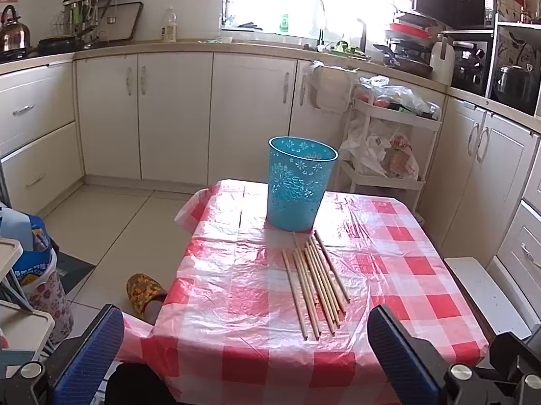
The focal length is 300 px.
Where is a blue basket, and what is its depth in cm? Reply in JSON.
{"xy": [301, 163], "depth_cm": 50.4}
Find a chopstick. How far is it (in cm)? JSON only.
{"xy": [323, 247], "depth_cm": 54.6}
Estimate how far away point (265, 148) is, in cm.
138.9
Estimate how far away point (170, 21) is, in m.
1.46
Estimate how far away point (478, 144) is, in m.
0.89
